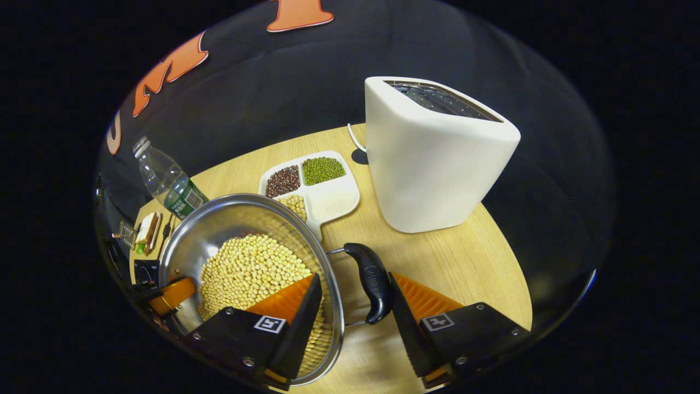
Prompt: Checking: how far is the spot at (340, 170) from the spot at (482, 182) (meters)?
Response: The distance is about 0.220 metres.

Prompt: How far does the spot at (437, 161) lie from the point of view of this shot (meters)?
Response: It's about 0.116 metres away.

Prompt: What is the true 3D distance from the spot at (464, 135) to the spot at (251, 201) (meters)?
Response: Roughly 0.216 metres.

Prompt: Range to the spot at (340, 170) (meters)?
Response: It's about 0.296 metres away.

Prompt: What distance separates the spot at (482, 182) from the camera (meters)?
Response: About 0.134 metres from the camera.

Prompt: what is distance of the spot at (468, 146) to the camera
Answer in meters.
Response: Its depth is about 0.099 metres.

Prompt: How far away from the viewer does the spot at (464, 135) sit (meters)?
Response: Estimated at 0.092 metres.

